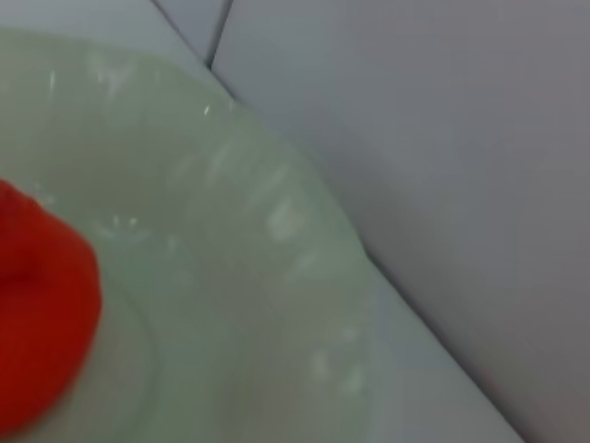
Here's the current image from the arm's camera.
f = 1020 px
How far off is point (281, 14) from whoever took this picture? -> 0.441m
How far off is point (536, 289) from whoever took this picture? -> 0.375m
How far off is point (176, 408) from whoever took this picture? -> 0.355m
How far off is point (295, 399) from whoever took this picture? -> 0.367m
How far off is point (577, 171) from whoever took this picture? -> 0.345m
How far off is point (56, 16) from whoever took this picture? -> 0.488m
